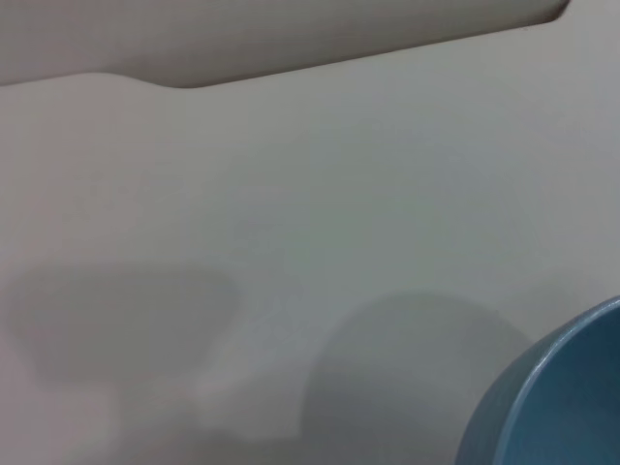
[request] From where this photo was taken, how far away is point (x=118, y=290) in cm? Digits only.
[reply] 27.4
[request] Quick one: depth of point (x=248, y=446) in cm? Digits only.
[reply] 25.5
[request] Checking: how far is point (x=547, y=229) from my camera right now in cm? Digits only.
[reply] 35.6
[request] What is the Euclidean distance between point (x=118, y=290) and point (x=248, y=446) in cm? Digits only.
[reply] 9.2
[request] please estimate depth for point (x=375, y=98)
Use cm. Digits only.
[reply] 37.5
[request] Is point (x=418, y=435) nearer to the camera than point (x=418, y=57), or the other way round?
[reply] point (x=418, y=435)
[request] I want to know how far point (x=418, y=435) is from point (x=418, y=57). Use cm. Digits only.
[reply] 25.0
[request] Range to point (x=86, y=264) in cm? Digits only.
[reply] 27.6
